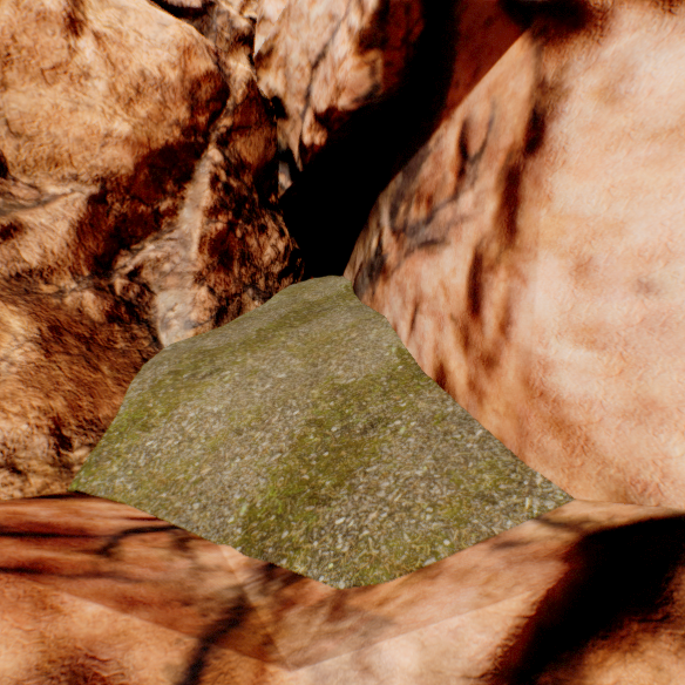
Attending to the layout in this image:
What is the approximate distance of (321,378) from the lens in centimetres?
571

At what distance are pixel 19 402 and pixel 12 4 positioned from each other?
5.16 metres

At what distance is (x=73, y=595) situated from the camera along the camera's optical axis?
2.49 meters

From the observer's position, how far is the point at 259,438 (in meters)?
4.87

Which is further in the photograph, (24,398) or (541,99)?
(24,398)

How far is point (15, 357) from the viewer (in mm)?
4909

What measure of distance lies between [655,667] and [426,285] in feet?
14.5

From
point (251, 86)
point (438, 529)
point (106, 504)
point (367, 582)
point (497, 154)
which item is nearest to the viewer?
point (367, 582)

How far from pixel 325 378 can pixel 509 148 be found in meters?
3.71

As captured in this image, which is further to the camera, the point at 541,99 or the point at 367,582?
the point at 541,99

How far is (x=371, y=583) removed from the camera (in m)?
2.79

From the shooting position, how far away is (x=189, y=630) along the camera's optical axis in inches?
91.9

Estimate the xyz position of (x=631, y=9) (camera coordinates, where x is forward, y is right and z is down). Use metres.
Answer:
(2.90, 2.23, -2.56)

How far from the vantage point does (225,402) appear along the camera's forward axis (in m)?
5.57

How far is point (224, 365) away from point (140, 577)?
3.87 metres

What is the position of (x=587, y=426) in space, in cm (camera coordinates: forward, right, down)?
(302, 197, 68)

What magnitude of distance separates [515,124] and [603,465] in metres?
3.35

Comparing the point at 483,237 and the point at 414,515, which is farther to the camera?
the point at 483,237

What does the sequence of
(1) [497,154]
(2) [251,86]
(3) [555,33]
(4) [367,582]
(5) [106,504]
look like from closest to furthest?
(4) [367,582] < (3) [555,33] < (1) [497,154] < (5) [106,504] < (2) [251,86]

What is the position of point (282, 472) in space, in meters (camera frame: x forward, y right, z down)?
(4.35, -0.70, 1.51)

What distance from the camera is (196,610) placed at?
8.41 feet

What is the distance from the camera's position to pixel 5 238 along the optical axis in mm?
5520

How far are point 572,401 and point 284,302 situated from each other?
24.8 ft
